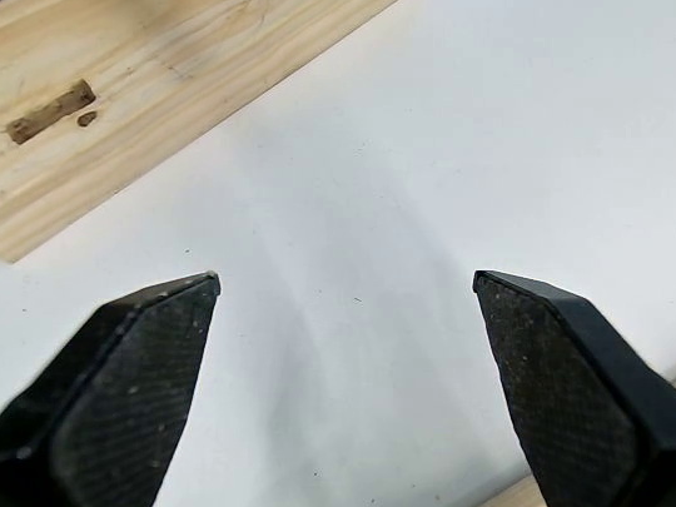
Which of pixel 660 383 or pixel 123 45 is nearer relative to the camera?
pixel 660 383

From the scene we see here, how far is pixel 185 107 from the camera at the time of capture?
0.164 meters

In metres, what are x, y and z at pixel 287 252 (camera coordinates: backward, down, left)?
(-0.153, -0.001, 0.020)

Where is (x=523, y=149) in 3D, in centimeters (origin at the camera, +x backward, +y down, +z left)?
(-16.5, -4.5, -8.0)

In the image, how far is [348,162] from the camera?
168 millimetres

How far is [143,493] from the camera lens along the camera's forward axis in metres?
0.066

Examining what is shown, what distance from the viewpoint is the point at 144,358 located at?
0.066 meters

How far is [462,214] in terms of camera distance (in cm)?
15.4

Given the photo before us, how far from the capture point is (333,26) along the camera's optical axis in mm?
188

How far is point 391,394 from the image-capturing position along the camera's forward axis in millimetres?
130

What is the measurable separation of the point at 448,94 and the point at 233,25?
0.099 metres

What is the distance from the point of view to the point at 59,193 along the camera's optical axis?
15.2cm

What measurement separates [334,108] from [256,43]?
0.042 metres

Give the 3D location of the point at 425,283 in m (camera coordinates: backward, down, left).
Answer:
(-0.144, 0.011, -0.033)

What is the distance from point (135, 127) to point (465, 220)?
0.137m

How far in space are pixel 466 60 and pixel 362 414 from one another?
167 mm

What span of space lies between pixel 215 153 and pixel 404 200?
87 millimetres

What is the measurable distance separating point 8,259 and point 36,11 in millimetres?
99

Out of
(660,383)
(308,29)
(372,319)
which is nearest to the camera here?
(660,383)

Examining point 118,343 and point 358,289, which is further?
point 358,289

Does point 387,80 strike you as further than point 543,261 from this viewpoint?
Yes

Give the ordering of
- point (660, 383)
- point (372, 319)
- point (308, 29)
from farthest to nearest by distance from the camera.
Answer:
point (308, 29), point (372, 319), point (660, 383)

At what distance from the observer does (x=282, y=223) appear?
0.520ft
